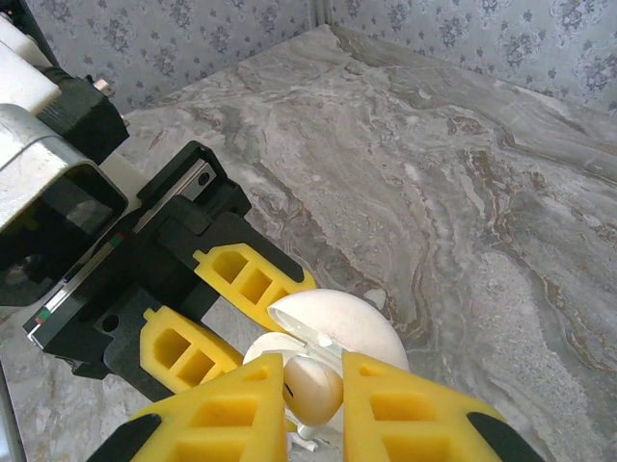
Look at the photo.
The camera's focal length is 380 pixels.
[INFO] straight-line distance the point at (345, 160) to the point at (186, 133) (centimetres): 24.8
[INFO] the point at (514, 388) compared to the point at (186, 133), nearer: point at (514, 388)
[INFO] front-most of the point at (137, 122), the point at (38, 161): point at (38, 161)
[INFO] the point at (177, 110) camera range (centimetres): 60.3
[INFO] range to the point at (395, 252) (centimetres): 37.3
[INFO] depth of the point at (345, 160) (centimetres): 47.4
